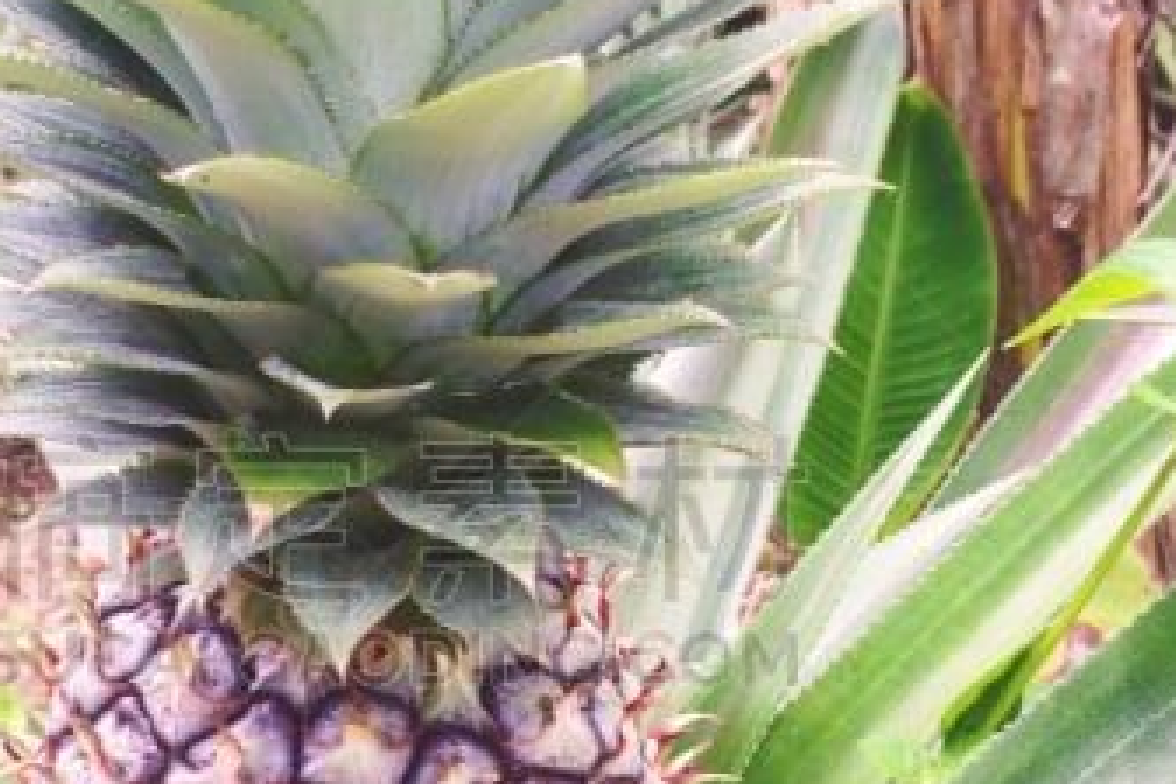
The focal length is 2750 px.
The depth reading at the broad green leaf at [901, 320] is 29.0 inches.
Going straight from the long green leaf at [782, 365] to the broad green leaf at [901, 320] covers 2.6 inches.
